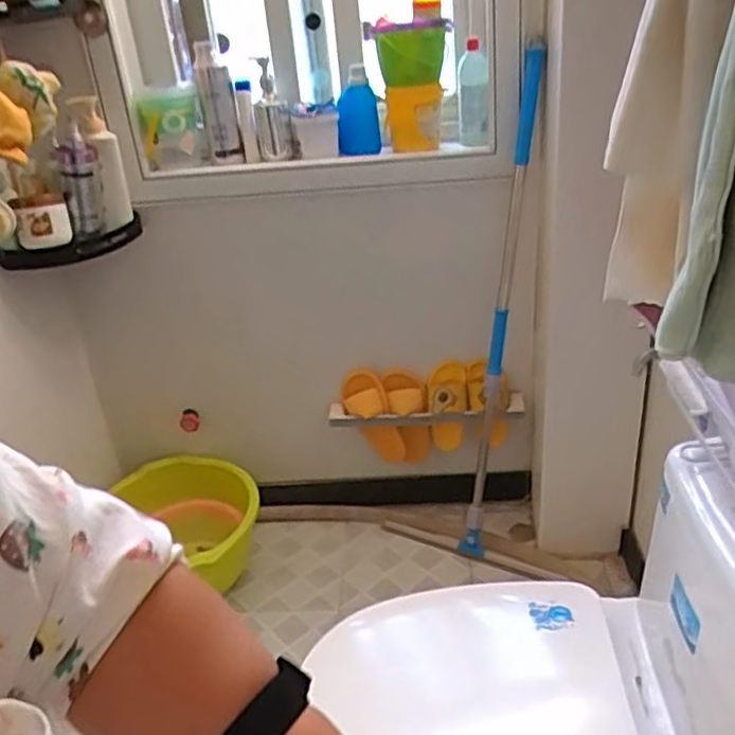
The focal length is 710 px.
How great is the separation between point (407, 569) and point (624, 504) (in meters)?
0.54

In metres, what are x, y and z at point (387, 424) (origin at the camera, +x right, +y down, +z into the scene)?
(0.047, 0.137, 1.718)

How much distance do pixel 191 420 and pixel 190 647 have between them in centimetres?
151.6

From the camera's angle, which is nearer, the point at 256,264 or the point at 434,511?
the point at 256,264

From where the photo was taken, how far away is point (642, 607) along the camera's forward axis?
3.471 feet

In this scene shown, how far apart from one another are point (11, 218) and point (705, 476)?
4.090ft

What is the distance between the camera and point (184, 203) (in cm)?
160.6

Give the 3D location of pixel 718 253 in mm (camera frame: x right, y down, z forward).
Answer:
(259, -84, 524)

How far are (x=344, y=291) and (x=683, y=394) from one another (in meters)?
1.06

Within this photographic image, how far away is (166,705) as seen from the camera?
33.1 centimetres

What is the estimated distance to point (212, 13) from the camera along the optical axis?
1441mm

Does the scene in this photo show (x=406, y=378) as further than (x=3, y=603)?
Yes

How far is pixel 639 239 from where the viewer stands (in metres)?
0.84

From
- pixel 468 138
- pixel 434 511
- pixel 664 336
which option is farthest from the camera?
pixel 434 511

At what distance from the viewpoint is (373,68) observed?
1401 mm

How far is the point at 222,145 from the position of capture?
152.5 cm

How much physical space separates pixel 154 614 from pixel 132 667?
0.95 inches

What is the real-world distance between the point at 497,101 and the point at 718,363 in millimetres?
950

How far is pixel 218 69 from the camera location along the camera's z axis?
1.44 metres

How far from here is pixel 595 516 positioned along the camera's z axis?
179.7 cm

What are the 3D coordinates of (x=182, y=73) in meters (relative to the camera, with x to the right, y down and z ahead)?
(-0.384, -0.611, 1.477)

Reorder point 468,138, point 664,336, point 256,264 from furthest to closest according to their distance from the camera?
point 256,264
point 468,138
point 664,336

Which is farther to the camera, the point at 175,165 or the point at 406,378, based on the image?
the point at 406,378
